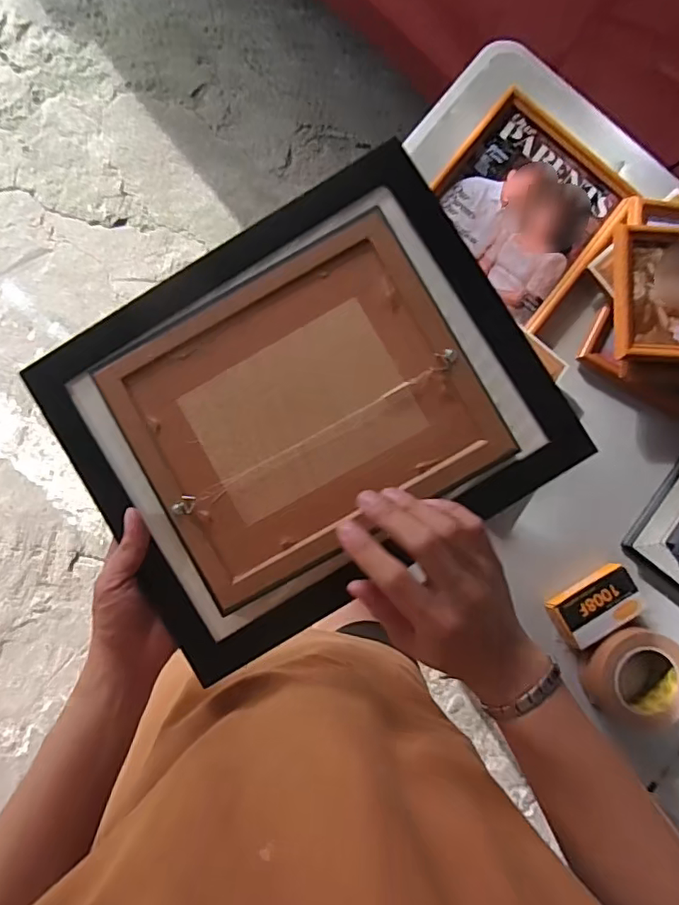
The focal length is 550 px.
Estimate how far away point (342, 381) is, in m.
0.42
